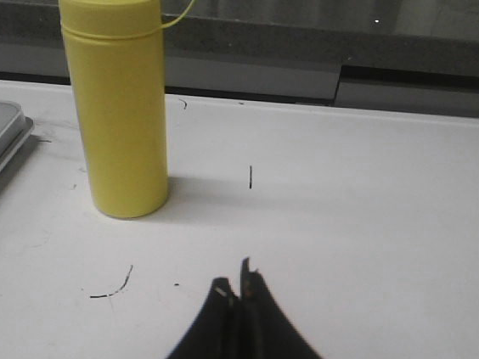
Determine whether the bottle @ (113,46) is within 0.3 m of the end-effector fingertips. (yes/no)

Yes.

